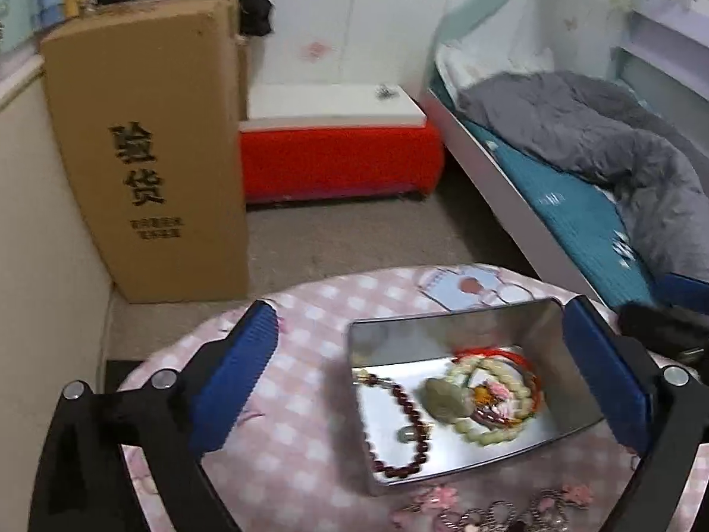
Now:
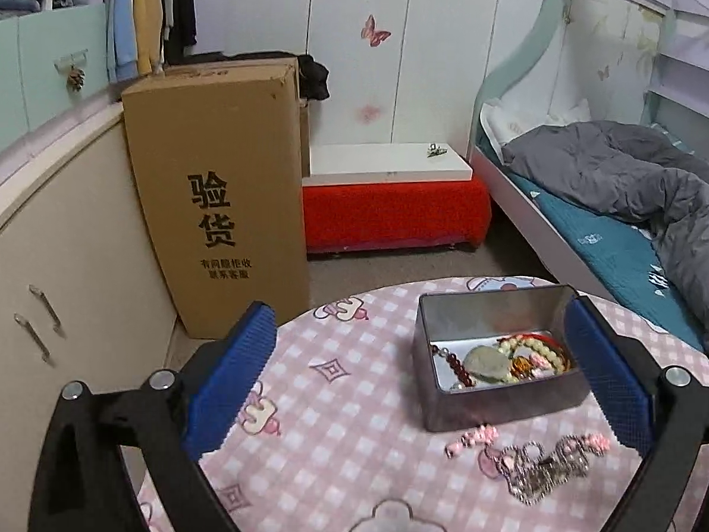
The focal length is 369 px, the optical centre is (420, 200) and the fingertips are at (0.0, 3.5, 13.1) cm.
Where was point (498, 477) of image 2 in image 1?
out of view
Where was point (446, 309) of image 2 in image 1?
[387, 327]
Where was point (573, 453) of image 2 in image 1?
[548, 511]
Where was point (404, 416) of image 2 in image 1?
[336, 475]
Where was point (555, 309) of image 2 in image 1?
[535, 322]
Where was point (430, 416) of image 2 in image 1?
[370, 477]
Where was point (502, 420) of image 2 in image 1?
[463, 476]
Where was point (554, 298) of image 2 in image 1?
[533, 313]
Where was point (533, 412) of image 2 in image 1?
[502, 462]
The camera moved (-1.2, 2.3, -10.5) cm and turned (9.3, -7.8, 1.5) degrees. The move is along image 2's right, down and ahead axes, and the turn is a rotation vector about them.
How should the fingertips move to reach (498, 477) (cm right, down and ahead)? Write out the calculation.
Same point in image 1: out of view, so can't triangulate
Estimated depth: about 21.1 cm
Right of the camera: about 5.7 cm
Down from the camera: about 20.5 cm
From the fingertips = (right, down, depth) - fingertips = (5.7, 20.5, 21.1) - (0.0, 3.5, 13.1) = (5.7, 17.0, 8.0) cm
Between the fingers? no
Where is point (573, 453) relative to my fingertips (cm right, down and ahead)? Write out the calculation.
Same point in image 1: (548, 511)
Lens distortion: too large to triangulate
Estimated depth: about 22.4 cm
Right of the camera: about 12.1 cm
Down from the camera: about 20.2 cm
From the fingertips = (right, down, depth) - fingertips = (12.1, 20.2, 22.4) - (0.0, 3.5, 13.1) = (12.1, 16.7, 9.3) cm
Between the fingers? no
